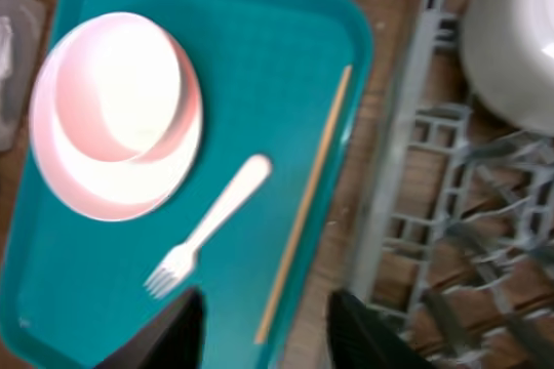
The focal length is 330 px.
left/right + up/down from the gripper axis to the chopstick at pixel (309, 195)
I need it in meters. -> right 0.035 m / down 0.049 m
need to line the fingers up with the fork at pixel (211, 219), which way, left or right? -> left
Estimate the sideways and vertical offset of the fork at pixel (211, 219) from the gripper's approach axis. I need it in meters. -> left 0.047 m / down 0.077 m
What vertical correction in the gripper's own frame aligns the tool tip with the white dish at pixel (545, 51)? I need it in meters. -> up 0.063 m
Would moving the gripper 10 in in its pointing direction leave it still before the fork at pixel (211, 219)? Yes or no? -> no
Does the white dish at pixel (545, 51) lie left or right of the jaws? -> right
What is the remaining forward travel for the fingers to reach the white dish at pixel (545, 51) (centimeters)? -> 9.2 cm
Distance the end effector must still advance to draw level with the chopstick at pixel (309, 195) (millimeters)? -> 168 mm
